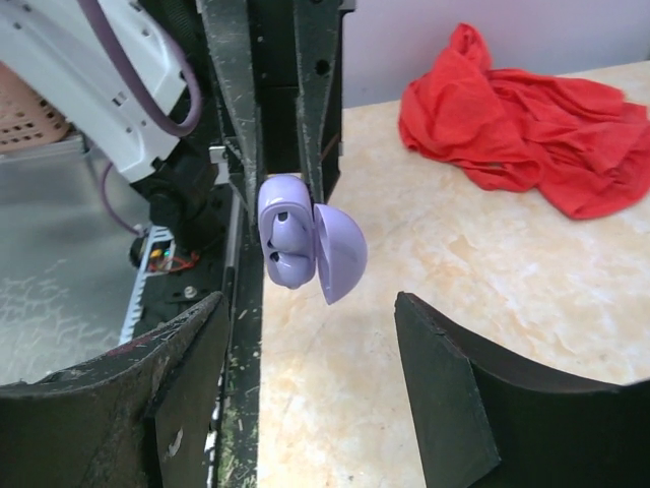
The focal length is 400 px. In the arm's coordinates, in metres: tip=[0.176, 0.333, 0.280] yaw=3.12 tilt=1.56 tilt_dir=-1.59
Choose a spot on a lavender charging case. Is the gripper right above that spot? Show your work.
Lavender charging case: pixel (303, 239)
Spot straight below the gripper: (351, 458)
Offset right in the image ≈ -0.002 m
Offset up in the image ≈ 0.015 m
Image right, in the arm's axes = (cos(yaw), sin(yaw)) = (cos(3.12), sin(3.12)) = (-1.000, 0.022)
Image up, in the arm's axes = (-sin(yaw), cos(yaw)) = (-0.022, -1.000)
Move = offset right × image right + offset up × image up = -0.002 × (-1.000, 0.022) + 0.015 × (-0.022, -1.000) = (0.002, -0.015) m
Goal = tip + move = (0.176, 0.333) + (0.002, -0.015) = (0.178, 0.318) m
Distance to move = √(0.002² + (-0.015)²) = 0.015 m
Lined up (within 0.02 m)? 0.015 < 0.02, so yes
